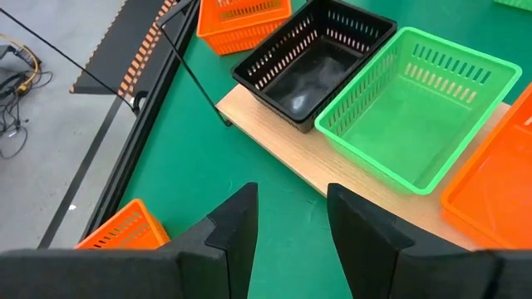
Query: The green basket seen at (405, 116): still ahead of the fingertips after they advance 30 cm in the direction they face?
[A] Yes [B] No
Result: [B] No
Query: Approach-axis distance from fingertips to the black basket seen at (307, 61), please.
[A] 29.1 cm [B] 45.8 cm
Result: [A] 29.1 cm
Query: For alignment with the black basket seen at (307, 61), what lateral step should the arm take?
[A] left: 4.3 cm [B] right: 4.3 cm
Result: [B] right: 4.3 cm
Query: How far left or right of the fingertips is the green basket seen at (405, 116)?
[A] left: 14.4 cm [B] right: 14.4 cm
Result: [B] right: 14.4 cm
